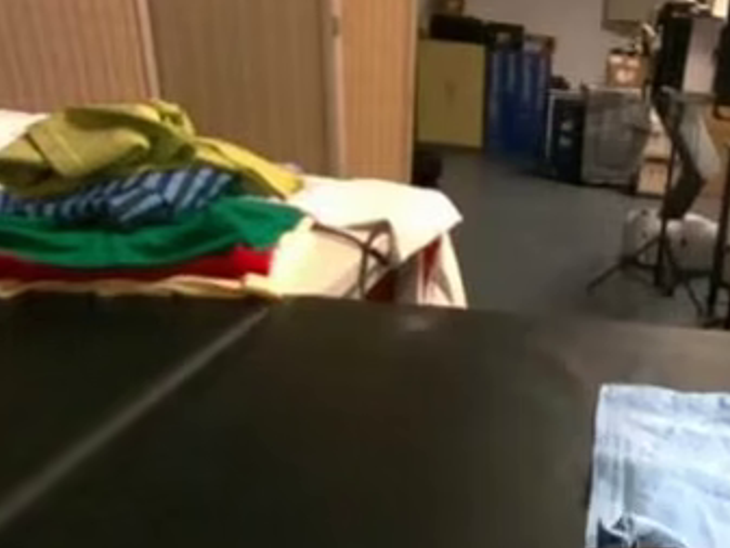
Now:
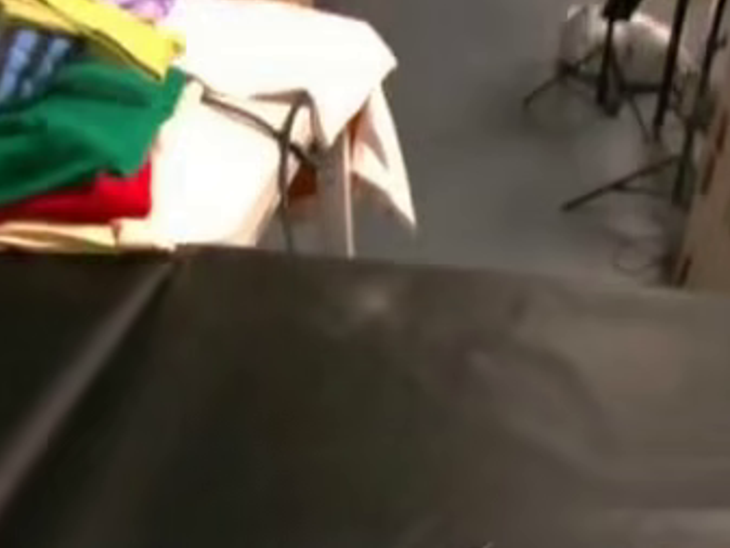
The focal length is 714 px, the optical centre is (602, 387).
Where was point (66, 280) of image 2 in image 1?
[207, 309]
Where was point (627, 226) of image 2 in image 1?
hidden
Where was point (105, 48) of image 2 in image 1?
[252, 181]
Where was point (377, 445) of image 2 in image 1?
[406, 390]
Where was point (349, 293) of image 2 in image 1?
[400, 319]
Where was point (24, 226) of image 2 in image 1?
[187, 278]
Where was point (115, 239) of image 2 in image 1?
[243, 285]
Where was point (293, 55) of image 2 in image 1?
[384, 205]
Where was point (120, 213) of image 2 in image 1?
[248, 269]
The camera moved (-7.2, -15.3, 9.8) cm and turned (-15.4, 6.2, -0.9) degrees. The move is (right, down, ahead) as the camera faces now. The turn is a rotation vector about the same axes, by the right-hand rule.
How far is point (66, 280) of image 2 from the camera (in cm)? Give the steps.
Match in image 1: (207, 309)
Lens distortion: too large to triangulate
Estimated depth ≈ 40.2 cm
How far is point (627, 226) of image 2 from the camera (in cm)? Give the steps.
Match in image 1: hidden, so can't triangulate
Estimated depth ≈ 234.0 cm
